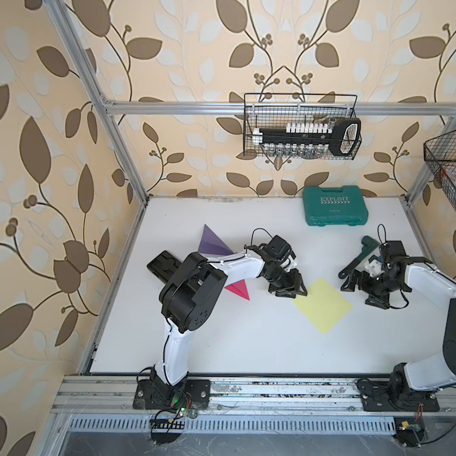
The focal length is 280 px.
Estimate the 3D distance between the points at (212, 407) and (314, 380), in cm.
28.2
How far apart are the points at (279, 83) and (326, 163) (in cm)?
37.9
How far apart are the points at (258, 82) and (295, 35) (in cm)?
16.6
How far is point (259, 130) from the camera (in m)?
0.84
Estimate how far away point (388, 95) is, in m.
0.92
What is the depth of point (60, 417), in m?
0.72
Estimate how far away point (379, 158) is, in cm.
110.7
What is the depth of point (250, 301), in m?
0.93
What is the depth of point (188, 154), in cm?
109.7
